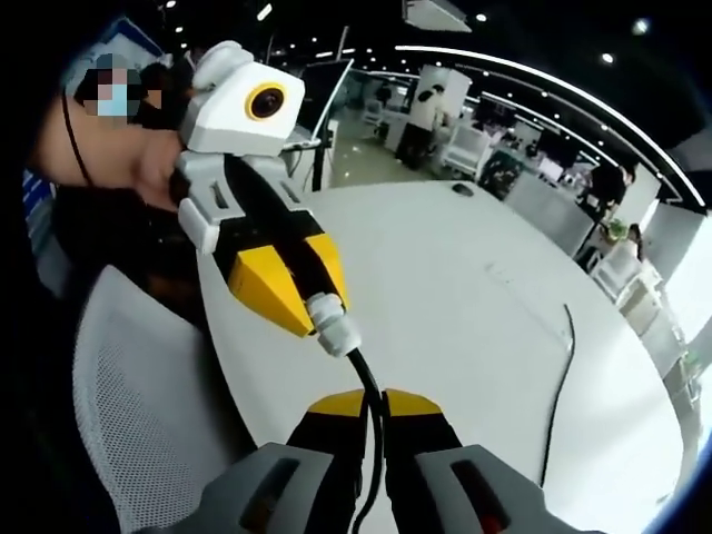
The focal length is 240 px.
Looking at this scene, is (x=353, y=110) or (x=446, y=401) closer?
(x=446, y=401)

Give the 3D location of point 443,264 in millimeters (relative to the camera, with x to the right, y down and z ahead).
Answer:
(170, -27, 501)

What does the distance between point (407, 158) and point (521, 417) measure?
3.686 metres

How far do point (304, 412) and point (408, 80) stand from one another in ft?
19.080

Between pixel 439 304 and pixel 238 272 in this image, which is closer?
pixel 238 272

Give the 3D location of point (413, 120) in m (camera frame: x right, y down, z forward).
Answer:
(0.723, -2.406, 3.017)

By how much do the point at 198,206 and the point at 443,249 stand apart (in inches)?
20.62

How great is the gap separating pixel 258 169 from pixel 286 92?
5.8cm

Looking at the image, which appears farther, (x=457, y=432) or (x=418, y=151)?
(x=418, y=151)

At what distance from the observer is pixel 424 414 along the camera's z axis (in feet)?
0.255

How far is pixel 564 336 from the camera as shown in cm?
40.9

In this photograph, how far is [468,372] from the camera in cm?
31.9

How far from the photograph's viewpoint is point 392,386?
287 mm

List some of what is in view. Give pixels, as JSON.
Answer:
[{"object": "thin black round cable", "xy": [378, 444]}]

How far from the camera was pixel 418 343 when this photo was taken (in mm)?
345

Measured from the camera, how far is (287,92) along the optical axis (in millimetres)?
115

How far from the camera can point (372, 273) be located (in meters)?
0.436

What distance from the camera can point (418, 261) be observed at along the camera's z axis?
488 millimetres
